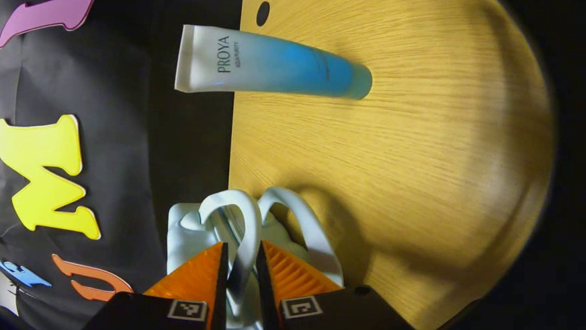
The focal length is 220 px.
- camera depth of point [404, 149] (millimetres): 123
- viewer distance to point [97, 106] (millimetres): 269
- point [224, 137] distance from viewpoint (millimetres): 435
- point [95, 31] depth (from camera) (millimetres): 200
